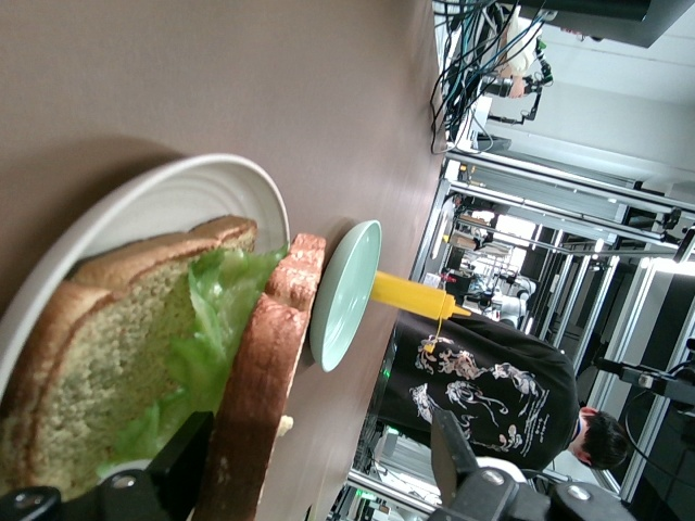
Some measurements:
- shift to point the gripper at the sandwich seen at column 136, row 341: 8 cm left / 3 cm up
- remaining stroke from the jaw tips to the plate seen at column 339, row 317: 41 cm
